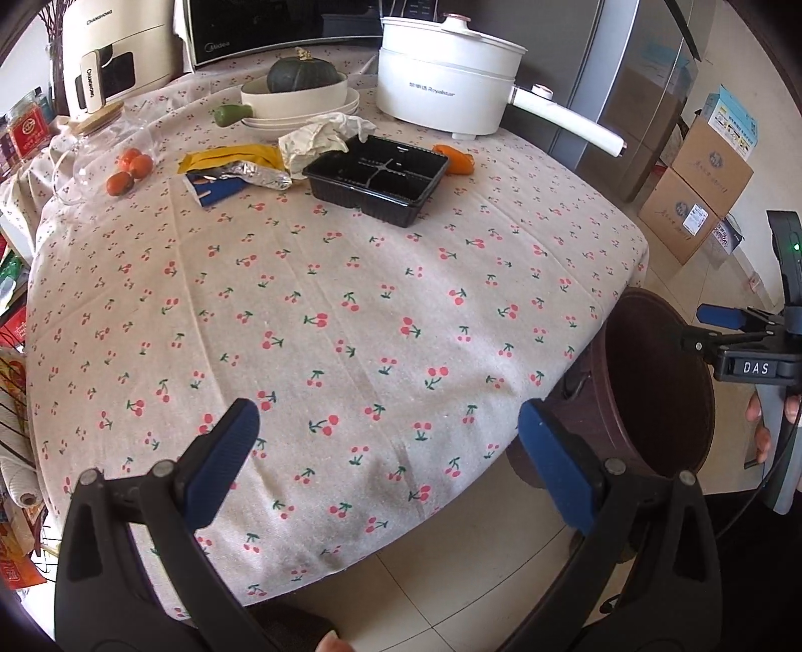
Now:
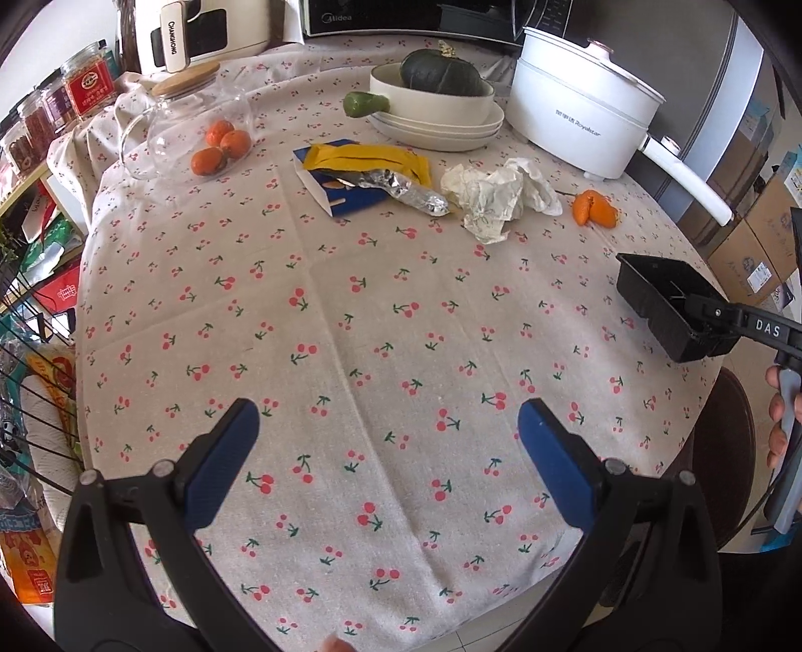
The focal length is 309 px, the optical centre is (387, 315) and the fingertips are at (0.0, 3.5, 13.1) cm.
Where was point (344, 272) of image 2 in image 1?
[204, 244]
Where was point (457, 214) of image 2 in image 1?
[304, 185]
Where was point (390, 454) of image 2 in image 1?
[223, 370]
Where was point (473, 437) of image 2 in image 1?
[295, 352]
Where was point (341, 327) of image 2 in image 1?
[197, 282]
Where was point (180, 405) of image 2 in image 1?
[89, 362]
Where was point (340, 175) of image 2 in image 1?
[205, 172]
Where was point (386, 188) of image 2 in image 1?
[241, 176]
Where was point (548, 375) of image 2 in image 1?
[374, 295]
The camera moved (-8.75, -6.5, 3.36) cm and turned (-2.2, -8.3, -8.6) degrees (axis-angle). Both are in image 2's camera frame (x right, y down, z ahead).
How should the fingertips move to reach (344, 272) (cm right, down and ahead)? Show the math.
Match in image 1: (204, 244)
Lens distortion: too large to triangulate
Depth ≈ 22.8 cm
Right of the camera = (x − centre x) × depth / focal length = (344 − 387) × 22.8 / 309 = -3.2 cm
Down from the camera = (y − centre y) × depth / focal length = (272 − 315) × 22.8 / 309 = -3.2 cm
From the fingertips = (right, down, depth) − fingertips = (-3.2, -3.2, 22.8) − (0.0, 3.5, 13.1) = (-3.2, -6.7, 9.7) cm
Would the fingertips close on that exact spot? no
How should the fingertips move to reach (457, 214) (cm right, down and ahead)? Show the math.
Match in image 1: (304, 185)
Lens distortion: too large to triangulate
Depth ≈ 27.0 cm
Right of the camera ≈ 6.5 cm
Down from the camera ≈ -9.3 cm
From the fingertips = (right, down, depth) − fingertips = (6.5, -9.3, 27.0) − (0.0, 3.5, 13.1) = (6.5, -12.8, 13.9) cm
Would the fingertips close on that exact spot? no
